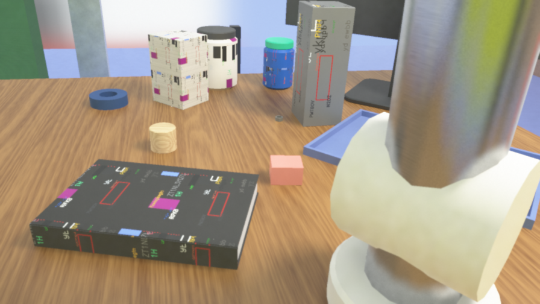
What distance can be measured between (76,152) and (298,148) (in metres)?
0.326

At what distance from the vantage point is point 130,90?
0.869m

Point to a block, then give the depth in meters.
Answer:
(285,170), 0.544 meters

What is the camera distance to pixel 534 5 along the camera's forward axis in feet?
0.728

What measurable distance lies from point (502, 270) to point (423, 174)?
0.726 feet

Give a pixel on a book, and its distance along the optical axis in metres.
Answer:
[152,213], 0.439 metres

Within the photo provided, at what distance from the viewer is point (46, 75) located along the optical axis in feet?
6.744

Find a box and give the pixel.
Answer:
[321,61]

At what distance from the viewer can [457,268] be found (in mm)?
272

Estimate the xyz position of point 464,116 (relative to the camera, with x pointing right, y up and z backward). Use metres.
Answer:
(0.115, 0.021, -0.250)

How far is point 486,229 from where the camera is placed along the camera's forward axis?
10.03 inches

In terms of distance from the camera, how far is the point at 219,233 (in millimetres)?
414

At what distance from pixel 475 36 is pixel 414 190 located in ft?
0.345

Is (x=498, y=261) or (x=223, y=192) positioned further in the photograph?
(x=223, y=192)

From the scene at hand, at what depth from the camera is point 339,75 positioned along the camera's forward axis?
0.705 meters

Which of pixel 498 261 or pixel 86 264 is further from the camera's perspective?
pixel 86 264

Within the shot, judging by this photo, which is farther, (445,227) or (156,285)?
(156,285)

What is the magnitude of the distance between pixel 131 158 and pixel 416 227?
43.7 cm

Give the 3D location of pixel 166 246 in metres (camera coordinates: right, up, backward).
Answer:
(-0.099, -0.090, -0.405)

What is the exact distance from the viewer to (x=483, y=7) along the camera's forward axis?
0.724 ft
